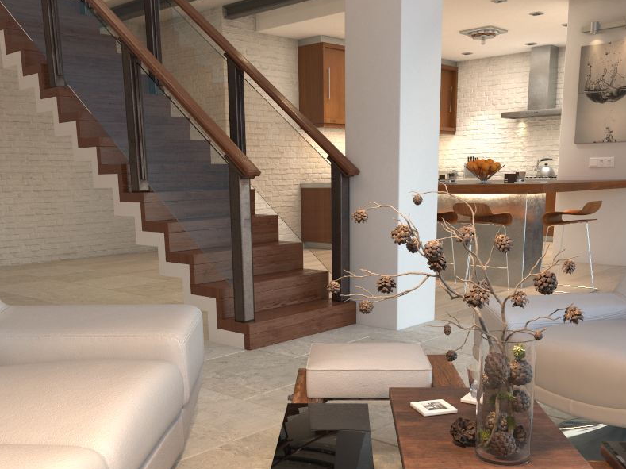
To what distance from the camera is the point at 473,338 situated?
4.30m

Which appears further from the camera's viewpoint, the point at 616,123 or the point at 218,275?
the point at 616,123

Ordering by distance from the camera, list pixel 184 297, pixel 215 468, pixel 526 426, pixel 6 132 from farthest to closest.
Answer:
1. pixel 6 132
2. pixel 184 297
3. pixel 215 468
4. pixel 526 426

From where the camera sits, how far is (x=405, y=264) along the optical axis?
458 centimetres

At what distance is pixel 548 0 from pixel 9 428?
7.72 metres

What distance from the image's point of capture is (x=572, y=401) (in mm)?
2327

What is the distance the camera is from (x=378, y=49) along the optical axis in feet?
14.9

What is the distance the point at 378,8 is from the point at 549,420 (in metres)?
3.36

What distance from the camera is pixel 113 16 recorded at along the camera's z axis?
4.83 meters

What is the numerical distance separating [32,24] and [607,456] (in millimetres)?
5285

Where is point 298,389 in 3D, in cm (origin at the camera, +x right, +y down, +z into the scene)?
(-5, 52, 230)

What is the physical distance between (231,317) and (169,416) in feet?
7.04

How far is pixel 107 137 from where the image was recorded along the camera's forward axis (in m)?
5.02

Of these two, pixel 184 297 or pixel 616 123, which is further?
pixel 616 123

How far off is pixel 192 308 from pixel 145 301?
328cm

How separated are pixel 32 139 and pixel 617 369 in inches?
318

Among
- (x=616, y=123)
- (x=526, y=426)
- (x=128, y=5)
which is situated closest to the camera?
(x=526, y=426)

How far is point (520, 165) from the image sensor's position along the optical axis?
11336 millimetres

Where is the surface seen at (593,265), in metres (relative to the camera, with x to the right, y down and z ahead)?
(3.09, 0.35, 7.70)

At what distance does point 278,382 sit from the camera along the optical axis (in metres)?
3.40

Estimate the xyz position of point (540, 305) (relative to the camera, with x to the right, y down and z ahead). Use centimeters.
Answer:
(91, 28, 275)

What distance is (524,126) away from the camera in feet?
36.9

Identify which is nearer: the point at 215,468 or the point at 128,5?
the point at 215,468
